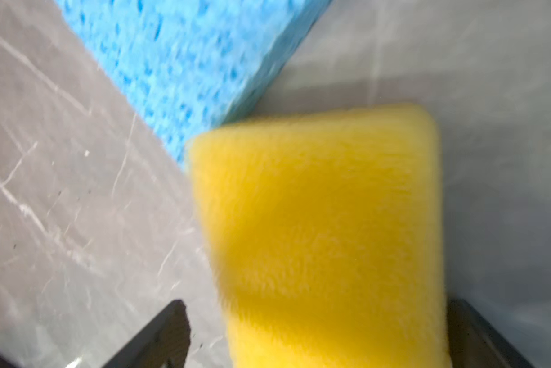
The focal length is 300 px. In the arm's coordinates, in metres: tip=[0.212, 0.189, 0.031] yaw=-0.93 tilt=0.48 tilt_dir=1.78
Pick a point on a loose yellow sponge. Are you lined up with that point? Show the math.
Loose yellow sponge: at (324, 245)
Where the gripper would land: (312, 315)
Error right in the picture ≈ 0.007 m
Error up in the picture ≈ 0.028 m
Picture right, in the arm's axes = (cos(yaw), sin(yaw)) = (cos(-0.93), sin(-0.93)) = (0.598, -0.802)
Picture up, in the arm's axes = (-sin(yaw), cos(yaw)) = (0.802, 0.598)
Move = error right × picture right + error up × picture up = 0.007 × (0.598, -0.802) + 0.028 × (0.802, 0.598) = (0.027, 0.011) m
New position = tip + move = (0.212, 0.189) + (0.027, 0.011) = (0.239, 0.200) m
Length of the move = √(0.027² + 0.011²) = 0.029 m
Lined up (within 0.02 m)? 0.029 ≥ 0.02, so no
